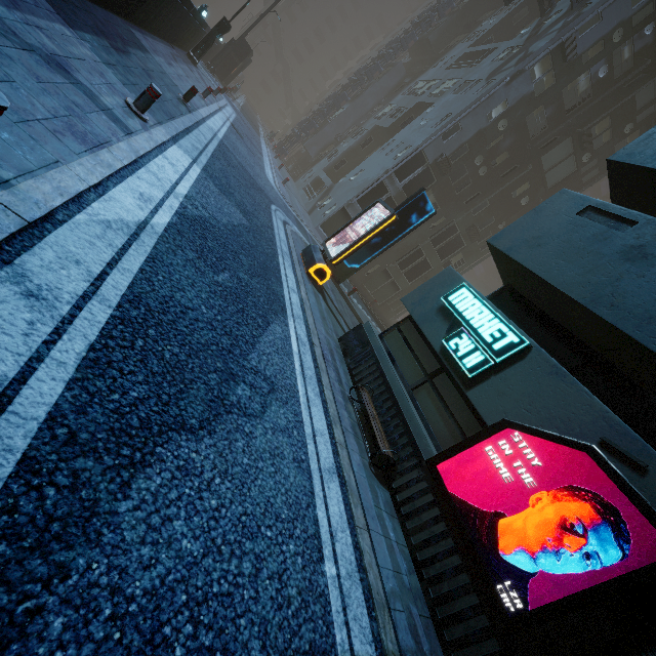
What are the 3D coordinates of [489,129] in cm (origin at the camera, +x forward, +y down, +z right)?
(2116, -1279, 1041)

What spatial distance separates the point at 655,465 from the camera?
4.00 meters

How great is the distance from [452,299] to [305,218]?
16.0m

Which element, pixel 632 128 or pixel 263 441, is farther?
pixel 632 128

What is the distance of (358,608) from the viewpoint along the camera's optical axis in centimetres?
330

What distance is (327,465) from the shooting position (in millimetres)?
4492

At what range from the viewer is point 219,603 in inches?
85.4

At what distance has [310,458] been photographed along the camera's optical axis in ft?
13.8

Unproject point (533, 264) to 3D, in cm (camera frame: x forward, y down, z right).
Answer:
(684, -131, 428)

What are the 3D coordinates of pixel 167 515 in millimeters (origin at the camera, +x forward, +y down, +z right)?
(2221, 1266, -1086)

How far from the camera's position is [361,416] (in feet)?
22.5

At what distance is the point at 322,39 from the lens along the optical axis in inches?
2734

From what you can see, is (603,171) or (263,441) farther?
(603,171)

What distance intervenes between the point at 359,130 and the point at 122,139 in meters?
31.4

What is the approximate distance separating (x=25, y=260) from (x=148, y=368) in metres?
1.18

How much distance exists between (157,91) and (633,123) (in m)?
30.9

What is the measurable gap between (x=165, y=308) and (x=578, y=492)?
18.3ft

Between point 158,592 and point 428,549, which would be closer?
point 158,592

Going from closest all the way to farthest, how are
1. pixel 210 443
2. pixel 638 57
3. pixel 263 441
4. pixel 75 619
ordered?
pixel 75 619, pixel 210 443, pixel 263 441, pixel 638 57

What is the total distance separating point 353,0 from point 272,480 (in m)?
93.3

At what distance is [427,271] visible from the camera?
2670cm

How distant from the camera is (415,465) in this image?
5.68 metres

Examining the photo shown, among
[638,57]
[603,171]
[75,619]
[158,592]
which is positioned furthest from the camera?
[603,171]
